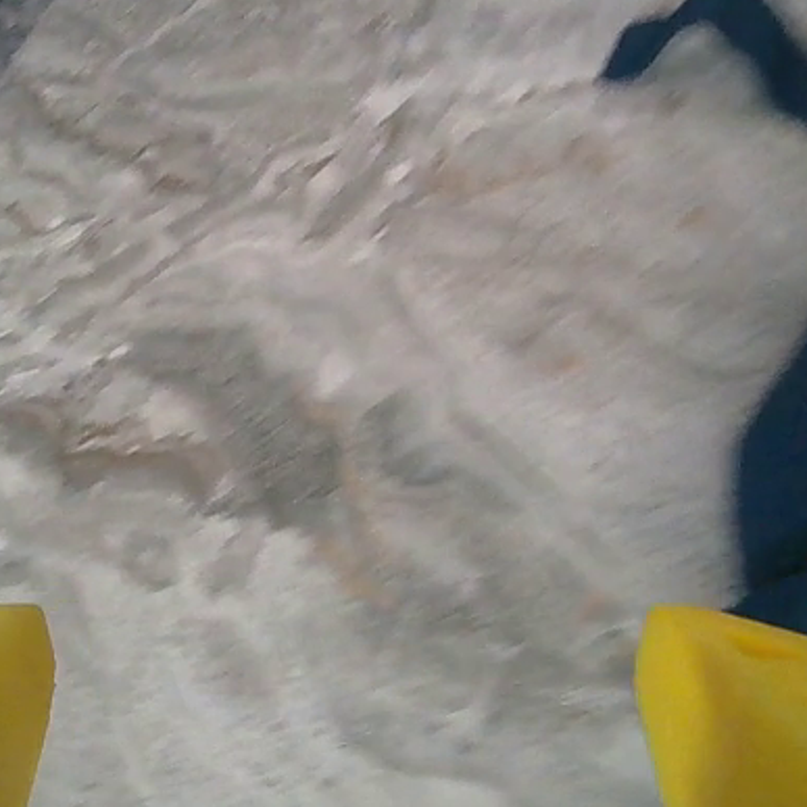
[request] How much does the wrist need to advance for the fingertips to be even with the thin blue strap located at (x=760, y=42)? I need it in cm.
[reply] 22.0 centimeters.
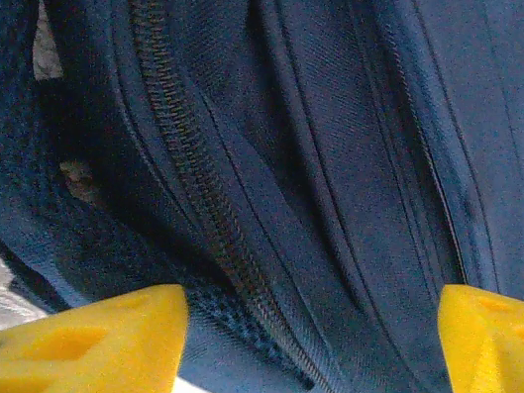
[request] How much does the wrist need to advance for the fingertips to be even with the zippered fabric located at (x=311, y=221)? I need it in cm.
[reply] 2.7 centimeters.
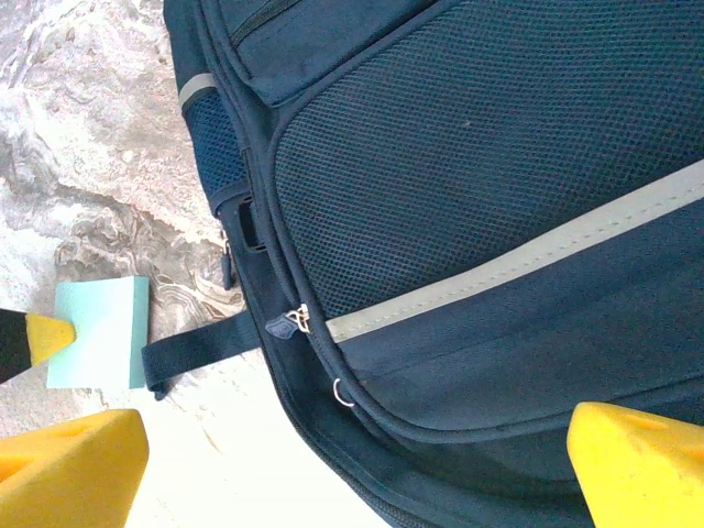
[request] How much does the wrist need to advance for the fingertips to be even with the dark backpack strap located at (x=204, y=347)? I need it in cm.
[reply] 15.1 centimeters.
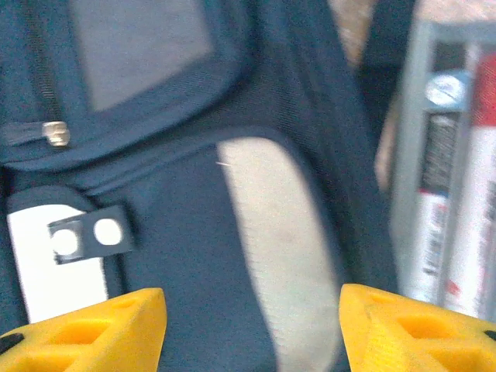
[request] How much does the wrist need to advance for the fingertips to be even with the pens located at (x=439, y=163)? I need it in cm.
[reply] 7.7 centimeters.
